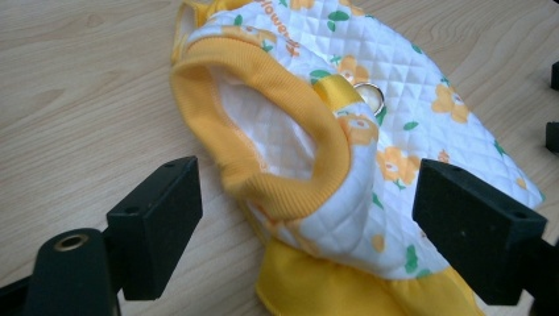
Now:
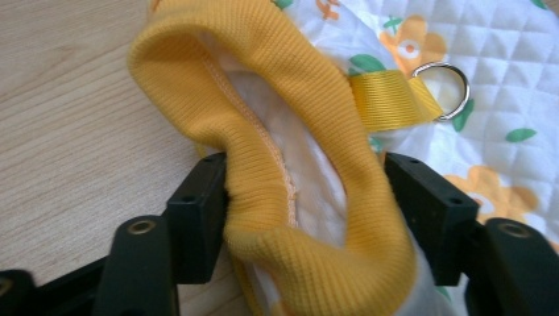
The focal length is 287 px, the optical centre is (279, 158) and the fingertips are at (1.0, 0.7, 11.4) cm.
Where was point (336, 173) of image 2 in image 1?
[310, 137]
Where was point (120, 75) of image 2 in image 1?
[153, 90]
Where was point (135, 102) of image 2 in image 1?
[164, 107]
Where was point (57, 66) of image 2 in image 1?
[109, 84]
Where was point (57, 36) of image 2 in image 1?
[107, 64]
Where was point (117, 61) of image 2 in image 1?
[151, 80]
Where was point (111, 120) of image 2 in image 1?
[149, 119]
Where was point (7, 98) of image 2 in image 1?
[75, 104]
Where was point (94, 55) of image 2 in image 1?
[134, 77]
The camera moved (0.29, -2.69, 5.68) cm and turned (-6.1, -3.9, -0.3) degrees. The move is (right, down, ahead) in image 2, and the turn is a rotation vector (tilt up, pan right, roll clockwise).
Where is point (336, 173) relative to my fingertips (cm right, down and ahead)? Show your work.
Match in image 1: (310, 137)
Lens distortion: small
With the camera's turn undone = (310, 137) rotated by (6.1, 3.9, 0.3) degrees = (331, 106)
Disparity in y = 106 − 173 = -67 px
Pixels from centre = 106 − 158 = -52 px
Depth = (focal length × move down − pixels from centre × move ahead) ÷ disparity = (287 × (-2.69) − (-52) × 5.68) ÷ (-67) = (-772.03 − (-295.36)) ÷ (-67) = -476.67 ÷ (-67) = 7.1 cm
Right of the camera = (x − centre x) × depth ÷ focal length = (336 − 279) × 7.1 ÷ 287 = 1.4 cm
Down from the camera = (y − centre y) × depth ÷ focal length = (173 − 158) × 7.1 ÷ 287 = 0.4 cm
From the fingertips = (right, down, depth) − fingertips = (1.4, 0.4, 7.1) − (1.0, 0.7, 11.4) = (0.4, -0.3, -4.3) cm
Between the fingers? maybe
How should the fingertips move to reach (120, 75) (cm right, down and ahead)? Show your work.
Match in image 1: (153, 90)
Lens distortion: small
With the camera's turn undone = (153, 90) rotated by (6.1, 3.9, 0.3) degrees = (173, 59)
Disparity in x = 173 − 120 = 53 px
Pixels from centre = 173 − 279 = -106 px
Depth = (focal length × move right − pixels from centre × move ahead) ÷ disparity = (287 × 0.29 − (-106) × 5.68) ÷ 53 = (83.23 − (-602.08)) ÷ 53 = 685.31 ÷ 53 = 12.9 cm
Right of the camera = (x − centre x) × depth ÷ focal length = (120 − 279) × 12.9 ÷ 287 = -7.1 cm
Down from the camera = (y − centre y) × depth ÷ focal length = (75 − 158) × 12.9 ÷ 287 = -3.7 cm
From the fingertips = (right, down, depth) − fingertips = (-7.1, -3.7, 12.9) − (1.0, 0.7, 11.4) = (-8.1, -4.4, 1.5) cm
Between the fingers? no
